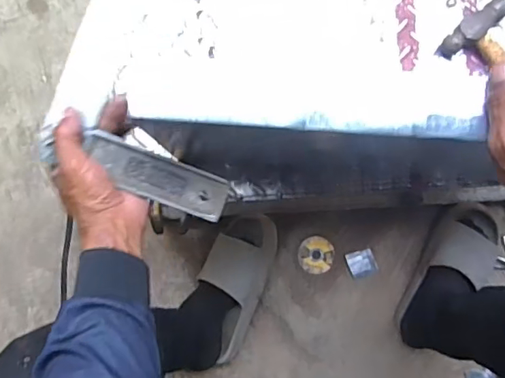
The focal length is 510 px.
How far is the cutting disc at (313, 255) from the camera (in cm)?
95.3
